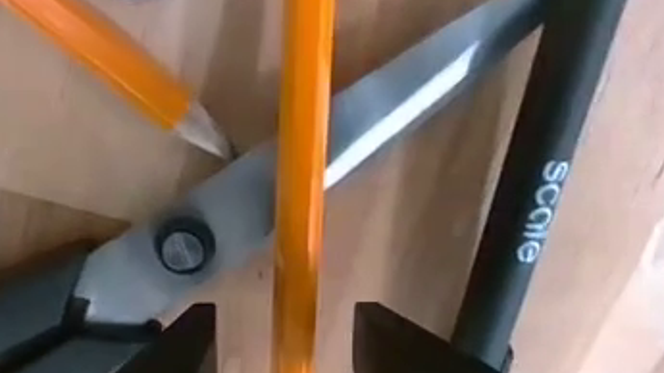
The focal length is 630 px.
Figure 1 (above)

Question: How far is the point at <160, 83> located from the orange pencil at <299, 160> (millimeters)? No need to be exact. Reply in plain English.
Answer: That's roughly 28 millimetres.

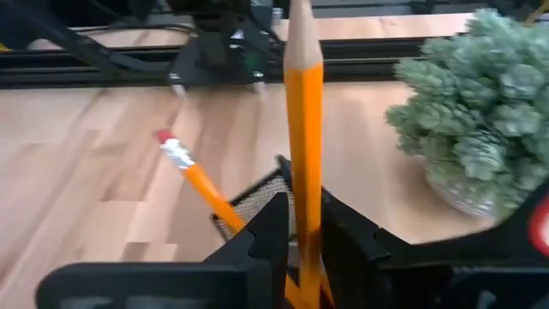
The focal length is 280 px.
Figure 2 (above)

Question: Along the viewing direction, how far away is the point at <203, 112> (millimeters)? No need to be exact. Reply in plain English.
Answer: That's 337 millimetres.

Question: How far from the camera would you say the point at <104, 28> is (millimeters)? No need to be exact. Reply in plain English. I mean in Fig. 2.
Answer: Depth: 496 millimetres.

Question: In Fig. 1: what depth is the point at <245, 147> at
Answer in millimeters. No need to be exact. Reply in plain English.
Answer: I'd estimate 109 millimetres.

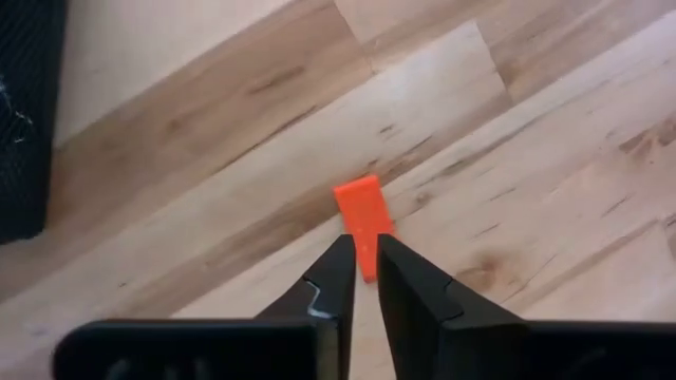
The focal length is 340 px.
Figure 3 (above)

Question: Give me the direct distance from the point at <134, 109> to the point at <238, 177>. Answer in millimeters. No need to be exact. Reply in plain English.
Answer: 52 millimetres or so.

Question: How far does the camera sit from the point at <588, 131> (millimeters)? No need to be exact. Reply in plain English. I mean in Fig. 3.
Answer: Approximately 167 millimetres.

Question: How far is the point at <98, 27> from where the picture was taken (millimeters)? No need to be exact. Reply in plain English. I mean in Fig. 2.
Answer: Estimated at 503 millimetres.

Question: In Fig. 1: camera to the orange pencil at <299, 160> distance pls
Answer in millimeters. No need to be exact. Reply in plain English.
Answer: Close to 94 millimetres.

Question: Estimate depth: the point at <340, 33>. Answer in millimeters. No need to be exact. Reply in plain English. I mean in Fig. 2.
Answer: Depth: 435 millimetres.

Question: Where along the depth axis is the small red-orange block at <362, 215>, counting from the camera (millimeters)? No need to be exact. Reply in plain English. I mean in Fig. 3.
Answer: About 159 millimetres.

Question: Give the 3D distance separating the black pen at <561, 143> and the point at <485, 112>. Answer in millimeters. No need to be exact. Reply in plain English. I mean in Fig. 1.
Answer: My estimate is 14 millimetres.

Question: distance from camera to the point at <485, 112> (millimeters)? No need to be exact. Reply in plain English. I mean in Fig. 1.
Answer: Maybe 113 millimetres.

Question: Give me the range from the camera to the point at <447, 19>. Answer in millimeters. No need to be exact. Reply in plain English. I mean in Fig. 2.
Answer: 447 millimetres.

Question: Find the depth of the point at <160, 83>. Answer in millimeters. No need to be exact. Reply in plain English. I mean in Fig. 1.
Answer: Estimated at 101 millimetres.

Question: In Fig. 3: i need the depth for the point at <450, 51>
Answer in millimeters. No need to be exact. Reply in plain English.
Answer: 154 millimetres or so.

